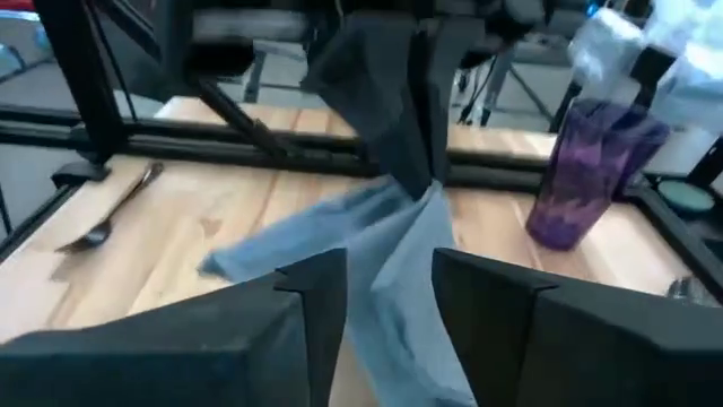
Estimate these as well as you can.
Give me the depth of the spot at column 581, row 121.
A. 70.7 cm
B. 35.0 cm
B. 35.0 cm
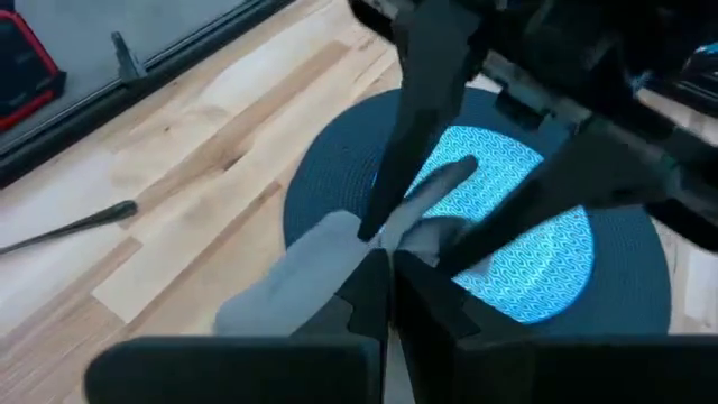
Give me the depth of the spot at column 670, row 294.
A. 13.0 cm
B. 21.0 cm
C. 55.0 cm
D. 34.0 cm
D. 34.0 cm
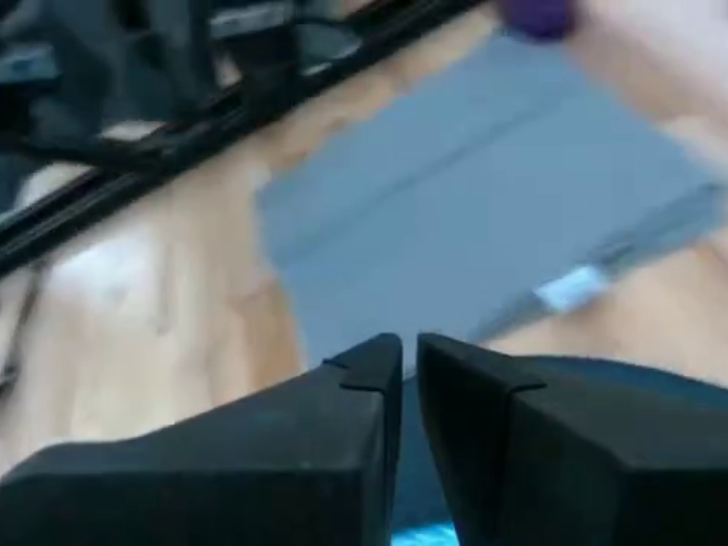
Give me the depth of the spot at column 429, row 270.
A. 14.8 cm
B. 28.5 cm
B. 28.5 cm
